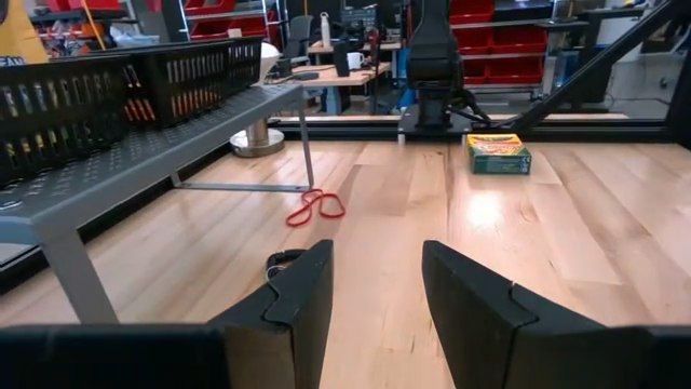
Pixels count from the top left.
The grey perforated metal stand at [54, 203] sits 0.145 m from the gripper's fingertips.
